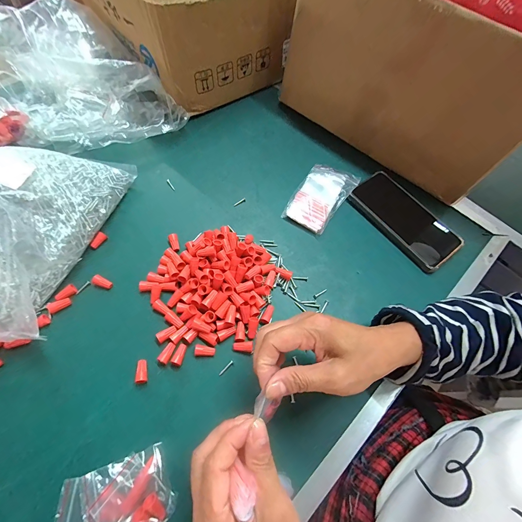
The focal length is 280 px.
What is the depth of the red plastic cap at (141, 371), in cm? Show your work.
Edge pixels: (141, 359), (141, 384)
True size ≈ 2.7 cm
Size in pixels = 384 - 359 = 25 px
Distance = focal length * true size / size in pixels = 280 * 2.7 / 25 = 30.2 cm
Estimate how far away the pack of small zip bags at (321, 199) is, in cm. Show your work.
Edge pixels: (339, 171), (300, 225)
True size ≈ 10.0 cm
Size in pixels = sqrt((339 - 300)^2 + (225 - 171)^2) = 67 px
Distance = focal length * true size / size in pixels = 280 * 10.0 / 67 = 41.8 cm
